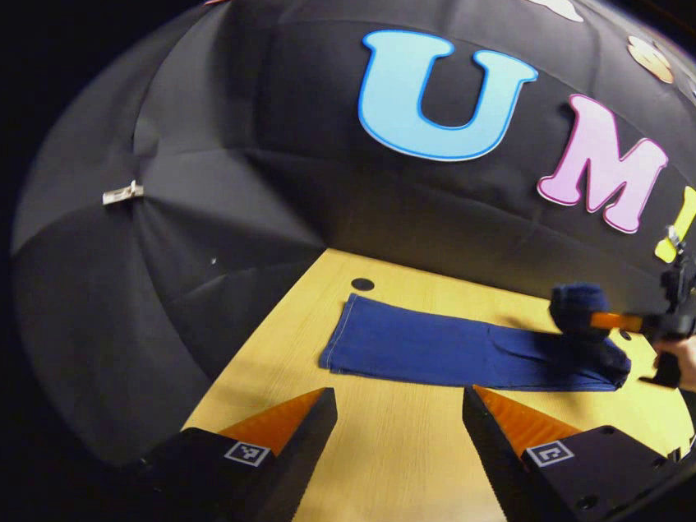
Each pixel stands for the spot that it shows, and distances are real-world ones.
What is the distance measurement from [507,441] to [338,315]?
429mm

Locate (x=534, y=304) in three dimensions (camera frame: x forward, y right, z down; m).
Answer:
(0.577, 0.504, 0.133)

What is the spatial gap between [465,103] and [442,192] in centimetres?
21.4

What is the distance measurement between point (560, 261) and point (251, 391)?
0.726 m

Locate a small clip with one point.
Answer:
(122, 193)

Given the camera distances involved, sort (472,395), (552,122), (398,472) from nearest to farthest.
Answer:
(472,395)
(398,472)
(552,122)

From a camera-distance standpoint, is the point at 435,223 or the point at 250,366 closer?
the point at 250,366

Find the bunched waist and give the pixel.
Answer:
(573, 299)

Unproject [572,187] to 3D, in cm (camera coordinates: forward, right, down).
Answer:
(37.8, 45.1, -18.7)

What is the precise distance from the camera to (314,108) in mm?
425

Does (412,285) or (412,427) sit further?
(412,285)

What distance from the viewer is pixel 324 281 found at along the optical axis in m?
0.581

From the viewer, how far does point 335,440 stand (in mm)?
255

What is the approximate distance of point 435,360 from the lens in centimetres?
39.4

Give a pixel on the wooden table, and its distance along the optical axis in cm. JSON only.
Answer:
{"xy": [385, 458], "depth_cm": 23.2}

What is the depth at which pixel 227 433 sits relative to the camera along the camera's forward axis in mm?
89

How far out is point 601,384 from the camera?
11.87 inches

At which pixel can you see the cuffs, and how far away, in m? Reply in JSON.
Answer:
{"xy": [342, 338], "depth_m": 0.427}

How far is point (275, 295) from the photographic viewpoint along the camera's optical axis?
718 mm

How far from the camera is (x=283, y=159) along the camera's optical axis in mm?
514

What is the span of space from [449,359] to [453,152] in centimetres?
42.7
